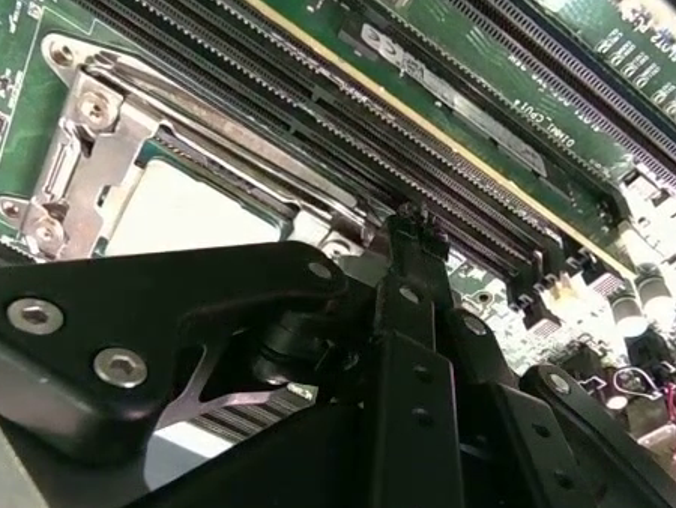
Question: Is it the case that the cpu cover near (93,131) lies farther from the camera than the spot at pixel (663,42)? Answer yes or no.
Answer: yes

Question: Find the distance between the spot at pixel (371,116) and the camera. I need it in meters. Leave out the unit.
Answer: 0.141

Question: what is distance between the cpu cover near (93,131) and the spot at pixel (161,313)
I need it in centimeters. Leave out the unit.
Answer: 8.4

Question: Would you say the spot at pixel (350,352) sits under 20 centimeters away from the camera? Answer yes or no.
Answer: yes

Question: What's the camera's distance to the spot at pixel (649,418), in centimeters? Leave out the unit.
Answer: 18.0

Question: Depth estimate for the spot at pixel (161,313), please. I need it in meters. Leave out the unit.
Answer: 0.083

